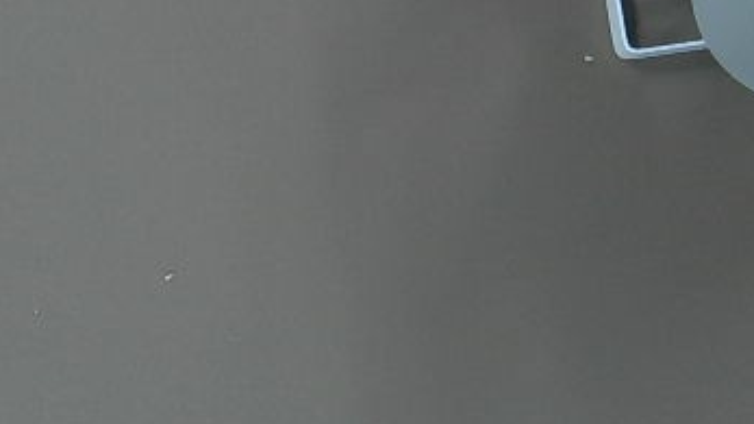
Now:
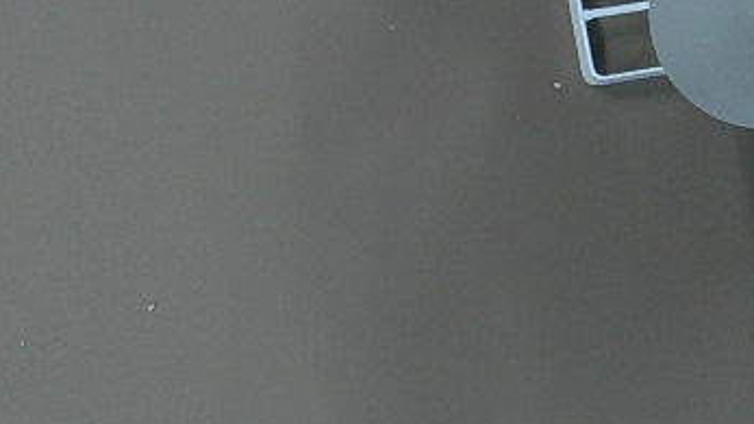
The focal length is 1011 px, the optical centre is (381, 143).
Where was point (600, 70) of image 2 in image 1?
[634, 44]
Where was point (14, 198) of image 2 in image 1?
[28, 162]
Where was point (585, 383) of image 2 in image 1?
[610, 364]
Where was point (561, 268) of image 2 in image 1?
[588, 246]
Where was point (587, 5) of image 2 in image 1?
out of view
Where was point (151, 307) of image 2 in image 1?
[167, 277]
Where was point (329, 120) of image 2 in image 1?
[353, 89]
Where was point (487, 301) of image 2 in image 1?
[512, 278]
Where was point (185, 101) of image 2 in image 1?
[206, 66]
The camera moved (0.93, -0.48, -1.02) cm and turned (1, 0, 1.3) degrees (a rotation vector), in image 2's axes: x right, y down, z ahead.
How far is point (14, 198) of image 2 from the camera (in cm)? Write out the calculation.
In image 1: (28, 162)
Lens distortion: small
Without the rotation = (28, 162) rotated by (-1, 0, -1.3) degrees = (29, 188)
Disparity in x = 29 − 14 = 15 px
Pixels from centre = 29 − 381 = -352 px
Depth = (focal length × move right − pixels from centre × move ahead) / disparity = (1011 × 0.93 − (-352) × (-1.02)) / 15 = (940.23 − 359.04) / 15 = 581.19 / 15 = 38.7 cm
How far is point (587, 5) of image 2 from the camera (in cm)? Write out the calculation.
In image 1: out of view, so can't triangulate
Estimated depth ≈ 41.2 cm
